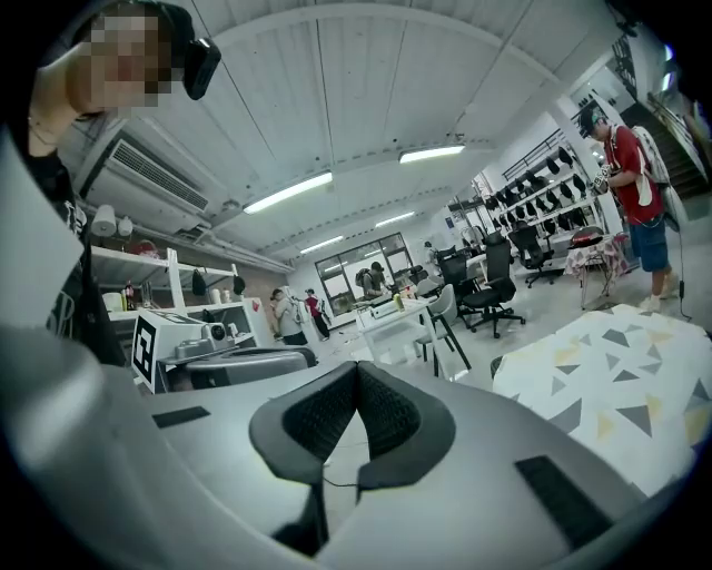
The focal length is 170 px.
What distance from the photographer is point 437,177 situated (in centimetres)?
358.5

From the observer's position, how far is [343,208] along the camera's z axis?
3.760 meters

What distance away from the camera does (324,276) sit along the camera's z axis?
470.4 centimetres

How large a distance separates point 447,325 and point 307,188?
2.253 m

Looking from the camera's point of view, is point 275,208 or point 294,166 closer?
point 294,166

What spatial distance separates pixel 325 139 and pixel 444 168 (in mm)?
2980

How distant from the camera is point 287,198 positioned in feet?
8.593

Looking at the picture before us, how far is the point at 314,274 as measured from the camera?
15.493 feet

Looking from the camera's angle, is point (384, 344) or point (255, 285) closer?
point (384, 344)

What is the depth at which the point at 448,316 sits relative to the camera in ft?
4.417

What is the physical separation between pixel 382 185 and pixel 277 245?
9.658 feet

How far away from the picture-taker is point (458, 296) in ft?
7.322

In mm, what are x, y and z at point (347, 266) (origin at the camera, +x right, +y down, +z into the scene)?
(-270, -401, 4717)

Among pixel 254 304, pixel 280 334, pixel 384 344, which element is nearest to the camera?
pixel 384 344

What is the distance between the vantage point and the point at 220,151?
123.0 centimetres

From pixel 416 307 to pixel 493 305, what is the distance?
131.0 centimetres

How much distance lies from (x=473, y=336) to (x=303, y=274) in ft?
14.081

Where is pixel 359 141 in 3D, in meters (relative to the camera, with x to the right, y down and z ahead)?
(0.037, -1.926, 1.943)

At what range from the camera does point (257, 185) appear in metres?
2.000

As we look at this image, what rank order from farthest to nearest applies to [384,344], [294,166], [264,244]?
[264,244], [294,166], [384,344]

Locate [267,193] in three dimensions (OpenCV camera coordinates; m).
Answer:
(-1.382, -1.352, 2.243)

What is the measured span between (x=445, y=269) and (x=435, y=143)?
2269 mm

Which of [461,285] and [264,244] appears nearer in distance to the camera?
[461,285]
